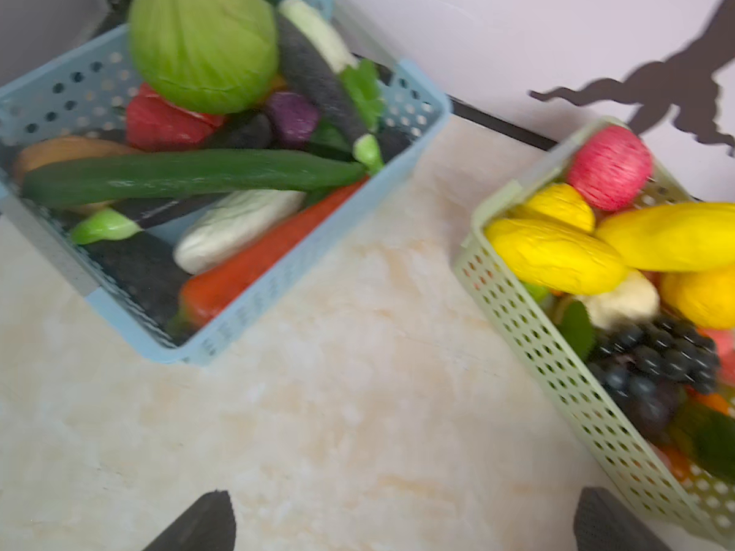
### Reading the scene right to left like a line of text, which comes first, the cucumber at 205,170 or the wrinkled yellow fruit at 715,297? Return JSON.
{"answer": "the wrinkled yellow fruit"}

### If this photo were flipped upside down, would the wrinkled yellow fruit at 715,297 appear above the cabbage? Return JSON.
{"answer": "yes"}

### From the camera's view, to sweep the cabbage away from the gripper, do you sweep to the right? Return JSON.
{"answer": "no"}

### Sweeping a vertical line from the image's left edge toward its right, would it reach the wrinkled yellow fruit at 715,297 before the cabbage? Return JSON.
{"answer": "no"}

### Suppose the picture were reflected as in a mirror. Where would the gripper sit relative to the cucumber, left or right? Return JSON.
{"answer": "left"}

